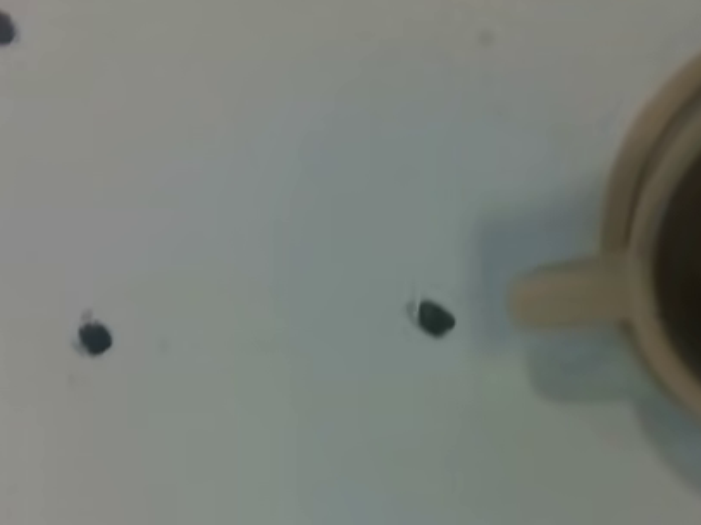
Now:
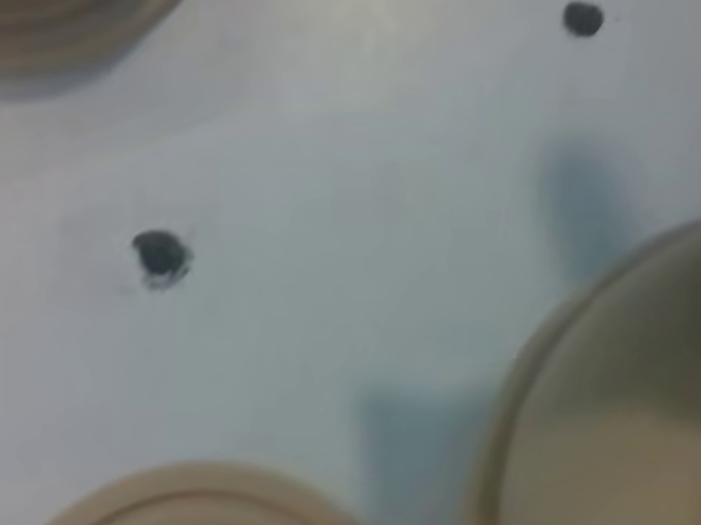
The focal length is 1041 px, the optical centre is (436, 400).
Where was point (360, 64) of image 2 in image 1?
out of view
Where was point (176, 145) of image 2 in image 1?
out of view
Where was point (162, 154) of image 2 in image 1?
out of view
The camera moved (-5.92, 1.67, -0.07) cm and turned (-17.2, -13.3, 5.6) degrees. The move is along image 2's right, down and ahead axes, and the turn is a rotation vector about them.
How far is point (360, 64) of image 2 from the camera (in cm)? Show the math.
Same point in image 1: out of view, so can't triangulate
Estimated depth ≈ 18.8 cm
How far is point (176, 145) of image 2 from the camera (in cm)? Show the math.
Same point in image 1: out of view, so can't triangulate
Estimated depth ≈ 19.1 cm
